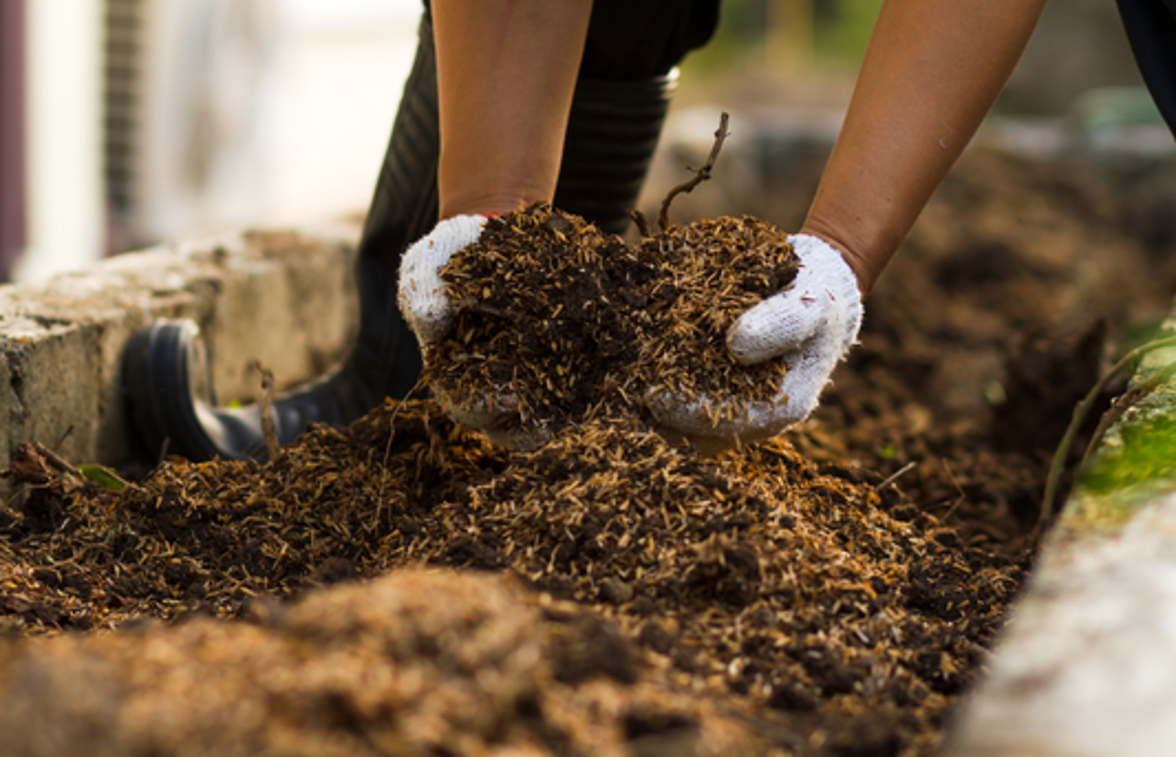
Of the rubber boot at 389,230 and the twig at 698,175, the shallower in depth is the twig.
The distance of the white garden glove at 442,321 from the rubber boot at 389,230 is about 35.1 centimetres.
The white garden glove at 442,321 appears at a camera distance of 83.2 centimetres.
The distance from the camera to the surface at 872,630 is 73.2 centimetres.
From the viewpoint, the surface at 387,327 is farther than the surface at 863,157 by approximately 30.7 centimetres.
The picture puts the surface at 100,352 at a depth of 103.7 centimetres.
